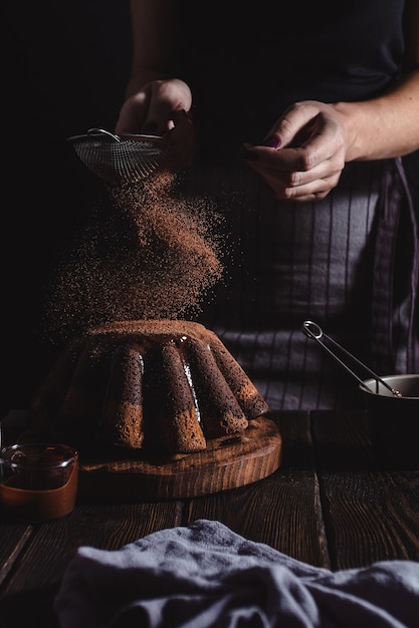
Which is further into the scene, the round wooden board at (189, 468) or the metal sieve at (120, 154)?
the metal sieve

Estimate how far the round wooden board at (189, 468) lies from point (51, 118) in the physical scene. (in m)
0.84 metres

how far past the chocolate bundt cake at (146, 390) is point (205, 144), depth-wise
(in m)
0.39 metres

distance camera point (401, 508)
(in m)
1.13 metres

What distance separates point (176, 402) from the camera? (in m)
1.20 metres

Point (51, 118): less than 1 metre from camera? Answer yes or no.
no

